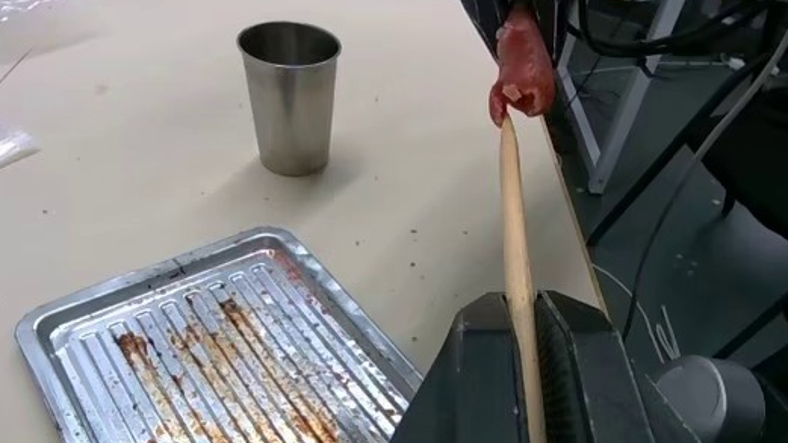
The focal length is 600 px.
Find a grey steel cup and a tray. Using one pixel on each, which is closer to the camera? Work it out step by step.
Grey steel cup: pixel (288, 97), depth ≈ 35.6 cm
Tray: pixel (179, 407), depth ≈ 25.2 cm
Compare the depths: 25.2 < 35.6
Closer to the camera: tray
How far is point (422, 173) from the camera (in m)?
0.402
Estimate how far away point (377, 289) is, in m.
0.315
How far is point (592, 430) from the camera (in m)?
0.063
